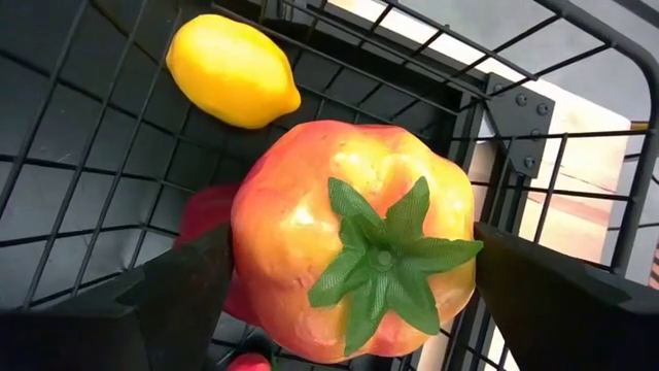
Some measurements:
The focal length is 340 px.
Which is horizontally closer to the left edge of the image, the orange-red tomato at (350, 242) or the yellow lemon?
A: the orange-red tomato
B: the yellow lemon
B: the yellow lemon
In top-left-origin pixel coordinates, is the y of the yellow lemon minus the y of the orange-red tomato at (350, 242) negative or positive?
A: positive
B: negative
B: negative
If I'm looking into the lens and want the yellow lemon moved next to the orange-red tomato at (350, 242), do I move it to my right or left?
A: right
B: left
B: left
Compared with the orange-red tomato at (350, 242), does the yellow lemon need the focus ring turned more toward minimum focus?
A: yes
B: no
B: no
